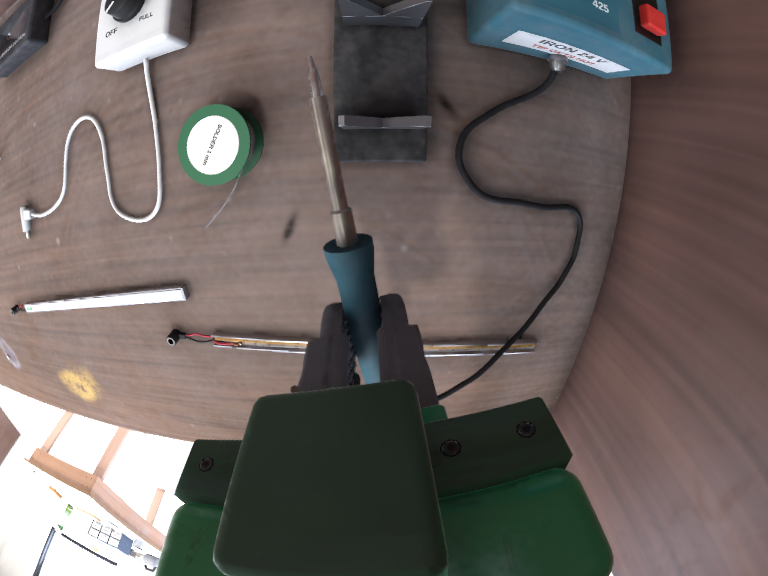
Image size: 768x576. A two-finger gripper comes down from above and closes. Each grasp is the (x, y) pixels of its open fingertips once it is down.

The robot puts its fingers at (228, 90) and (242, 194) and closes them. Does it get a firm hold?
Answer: Yes

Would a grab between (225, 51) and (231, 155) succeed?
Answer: No

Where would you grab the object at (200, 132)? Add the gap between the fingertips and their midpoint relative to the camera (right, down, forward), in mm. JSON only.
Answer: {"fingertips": [[227, 92], [227, 196]], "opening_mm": 74, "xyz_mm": [-106, -97, 178]}

